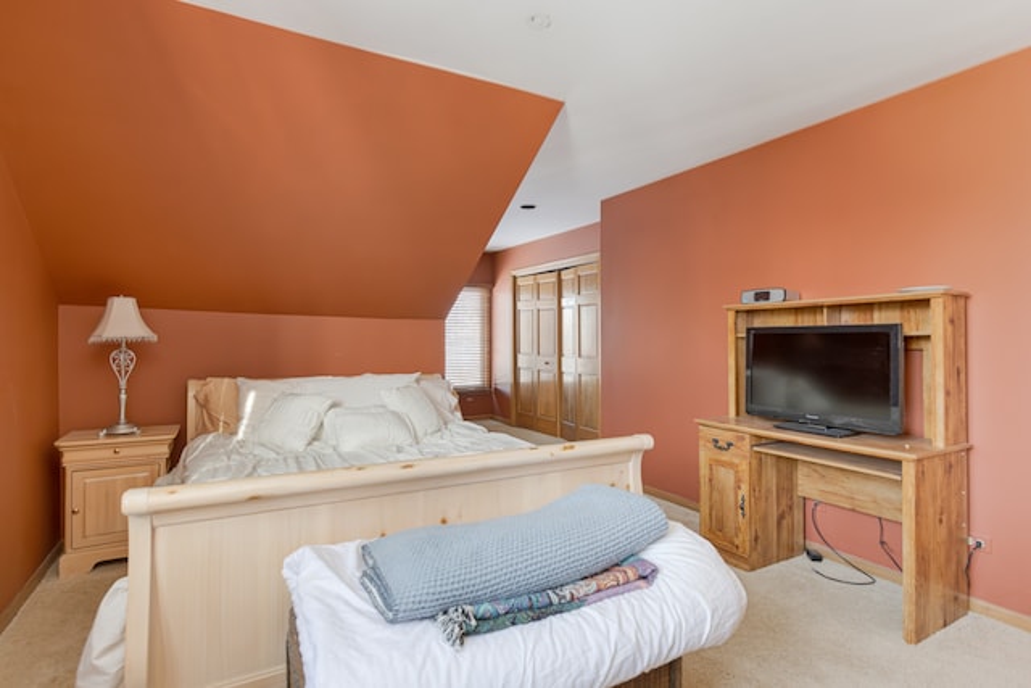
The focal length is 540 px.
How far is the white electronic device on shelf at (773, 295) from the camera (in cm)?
308.6
